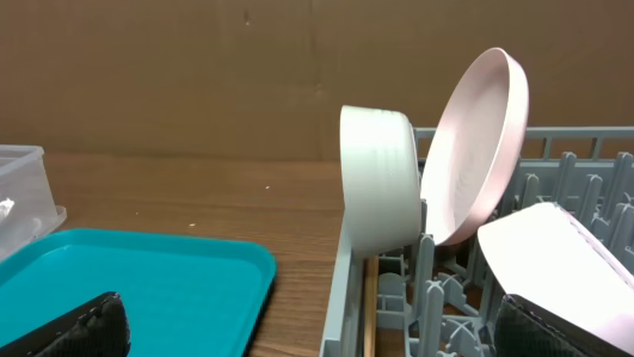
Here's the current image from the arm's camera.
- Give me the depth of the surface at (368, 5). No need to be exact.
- Its depth is about 53cm.
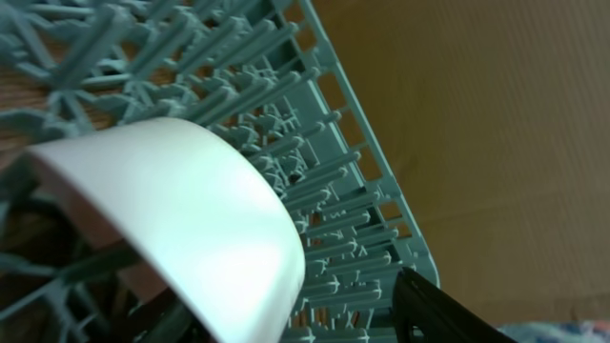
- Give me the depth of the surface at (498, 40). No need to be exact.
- Its depth is about 40cm.
